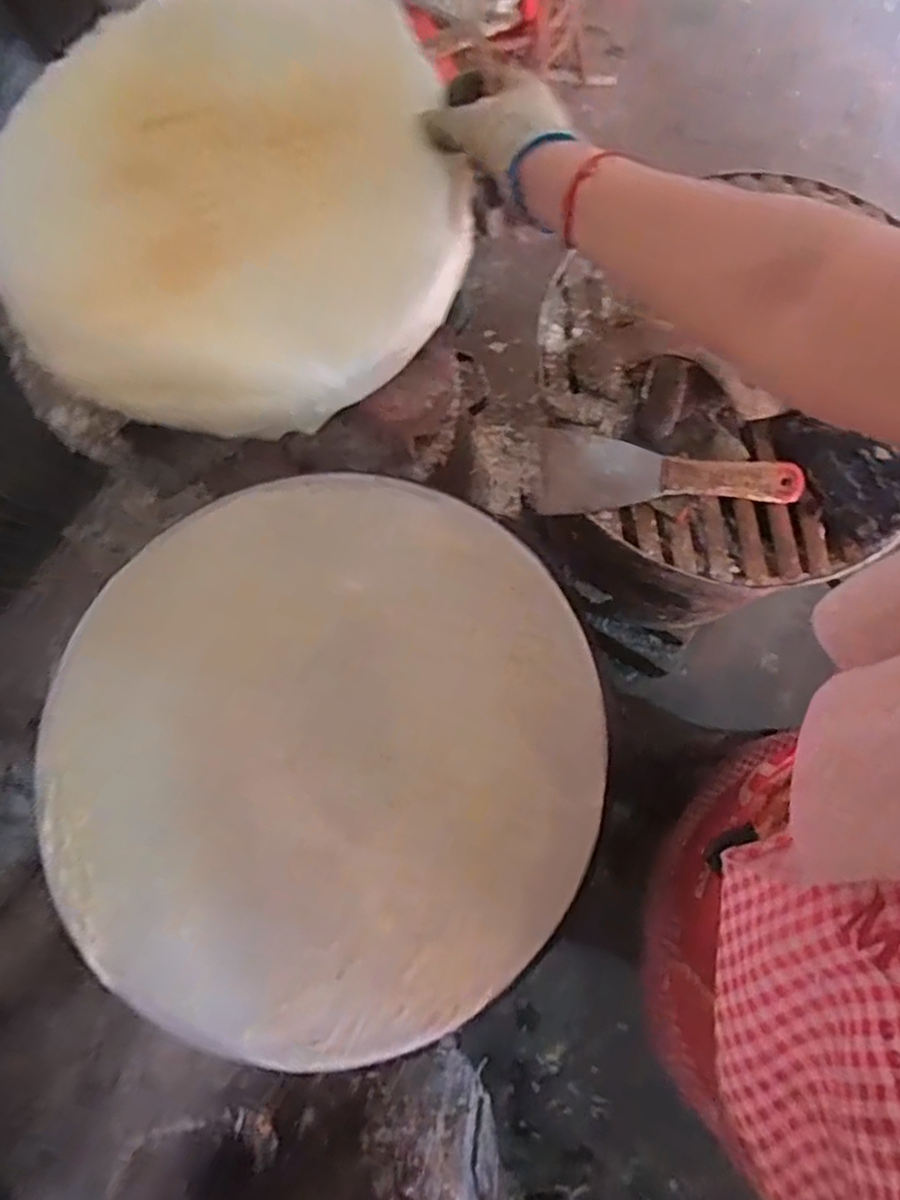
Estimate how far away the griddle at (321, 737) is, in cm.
47.3
